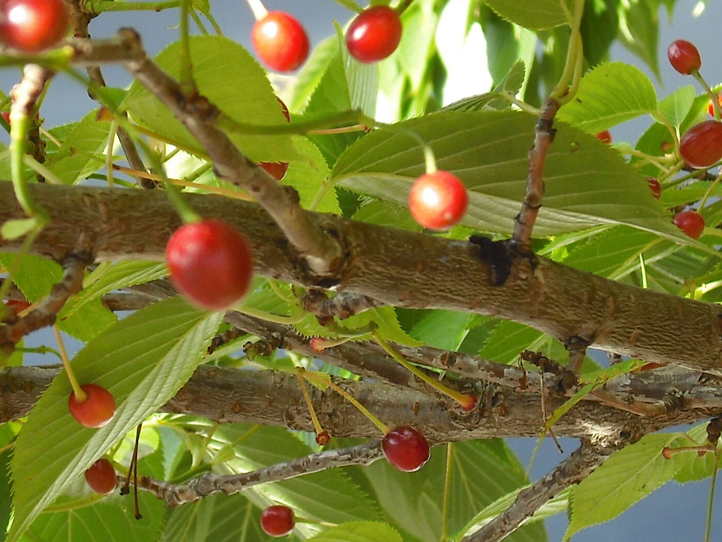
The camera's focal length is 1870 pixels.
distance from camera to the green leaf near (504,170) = 39 cm
